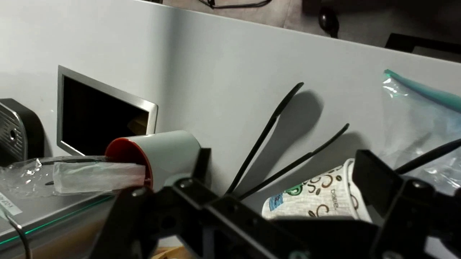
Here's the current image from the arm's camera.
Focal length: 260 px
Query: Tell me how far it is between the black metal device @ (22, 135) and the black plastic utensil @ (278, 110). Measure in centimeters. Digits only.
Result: 61.8
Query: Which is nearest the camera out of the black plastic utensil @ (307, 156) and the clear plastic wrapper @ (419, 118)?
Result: clear plastic wrapper
